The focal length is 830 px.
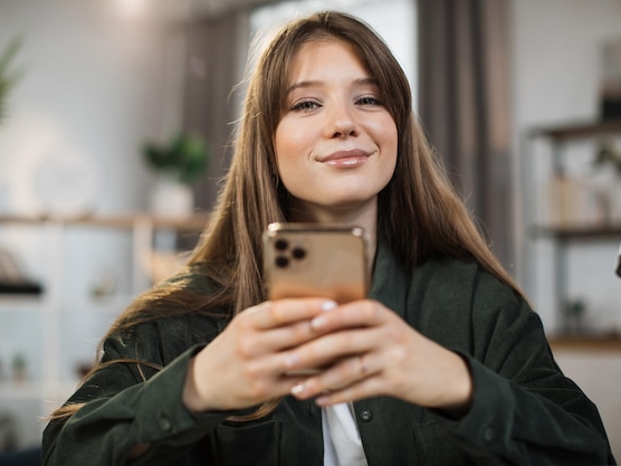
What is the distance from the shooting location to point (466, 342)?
1218mm

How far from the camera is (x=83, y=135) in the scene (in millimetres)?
5261

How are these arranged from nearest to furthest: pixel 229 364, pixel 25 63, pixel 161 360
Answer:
1. pixel 229 364
2. pixel 161 360
3. pixel 25 63

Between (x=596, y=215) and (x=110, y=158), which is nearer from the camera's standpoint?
(x=596, y=215)

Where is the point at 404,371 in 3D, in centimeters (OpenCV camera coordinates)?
(9, 13, 77)

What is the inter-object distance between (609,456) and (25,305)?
12.2 feet

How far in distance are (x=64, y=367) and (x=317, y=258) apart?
15.1 feet

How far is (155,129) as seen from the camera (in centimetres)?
570

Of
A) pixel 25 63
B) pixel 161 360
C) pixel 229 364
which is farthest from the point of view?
pixel 25 63

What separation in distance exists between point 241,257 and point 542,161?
341 cm

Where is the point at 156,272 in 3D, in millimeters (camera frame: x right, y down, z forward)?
(-791, 201, 4286)

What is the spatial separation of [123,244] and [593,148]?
116 inches

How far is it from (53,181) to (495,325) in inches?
147

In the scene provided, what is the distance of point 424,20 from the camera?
471 cm

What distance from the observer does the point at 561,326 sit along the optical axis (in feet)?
13.9

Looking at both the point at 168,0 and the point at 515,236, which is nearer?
the point at 515,236

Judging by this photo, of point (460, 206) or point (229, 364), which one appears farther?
point (460, 206)

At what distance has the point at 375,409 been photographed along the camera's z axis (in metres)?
1.16

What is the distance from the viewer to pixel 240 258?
1.27 meters

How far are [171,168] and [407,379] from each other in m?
4.12

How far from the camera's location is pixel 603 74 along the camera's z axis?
4221 mm

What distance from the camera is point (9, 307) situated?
4.24 m

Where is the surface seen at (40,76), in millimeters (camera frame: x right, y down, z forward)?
(-1649, -956, 5078)
